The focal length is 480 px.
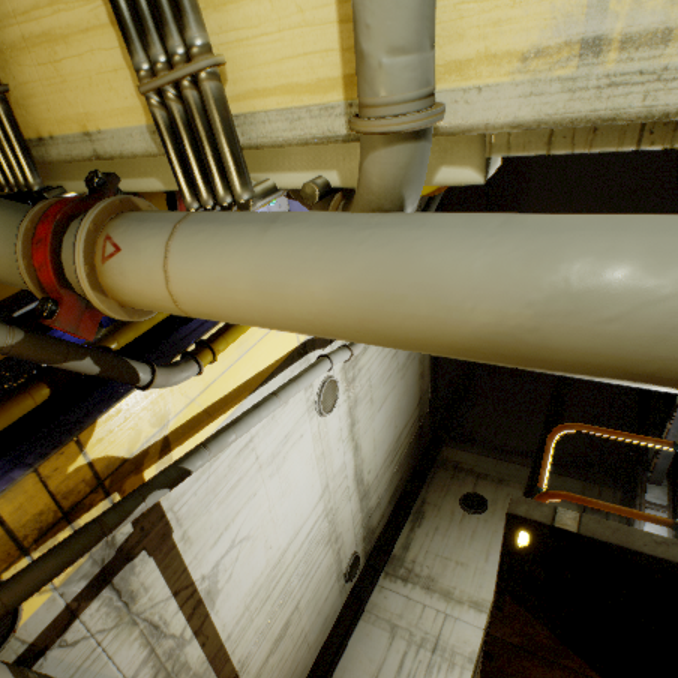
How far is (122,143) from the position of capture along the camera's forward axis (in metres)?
2.59

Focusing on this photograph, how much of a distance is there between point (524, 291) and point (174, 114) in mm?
1678

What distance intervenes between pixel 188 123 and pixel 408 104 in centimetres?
107

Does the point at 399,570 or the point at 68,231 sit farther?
the point at 399,570

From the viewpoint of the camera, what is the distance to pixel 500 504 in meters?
14.9

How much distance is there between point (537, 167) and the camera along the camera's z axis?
28591 millimetres

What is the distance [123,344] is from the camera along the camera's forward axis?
4912 mm

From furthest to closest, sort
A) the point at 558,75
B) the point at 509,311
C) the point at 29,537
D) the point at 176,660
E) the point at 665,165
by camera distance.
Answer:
the point at 665,165, the point at 176,660, the point at 29,537, the point at 558,75, the point at 509,311

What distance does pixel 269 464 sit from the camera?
25.5ft

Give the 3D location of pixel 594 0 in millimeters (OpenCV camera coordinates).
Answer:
(711, -945, 1561)

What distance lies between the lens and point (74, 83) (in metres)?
2.53

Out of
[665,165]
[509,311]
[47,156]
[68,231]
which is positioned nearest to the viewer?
[509,311]

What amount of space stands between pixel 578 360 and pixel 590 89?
85cm

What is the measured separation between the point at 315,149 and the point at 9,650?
5.15 metres

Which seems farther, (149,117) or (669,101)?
(149,117)

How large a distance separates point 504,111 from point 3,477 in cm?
468

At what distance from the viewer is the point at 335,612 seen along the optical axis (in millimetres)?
11664

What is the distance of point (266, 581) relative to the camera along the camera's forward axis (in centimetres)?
824

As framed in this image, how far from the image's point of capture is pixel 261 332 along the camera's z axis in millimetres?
7100

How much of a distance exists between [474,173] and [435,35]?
0.49m

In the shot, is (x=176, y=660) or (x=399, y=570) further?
(x=399, y=570)

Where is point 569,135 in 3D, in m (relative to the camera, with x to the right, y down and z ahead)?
(0.78, -0.68, 1.83)

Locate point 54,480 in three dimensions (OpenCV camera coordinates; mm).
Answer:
(-2755, 1375, 4264)
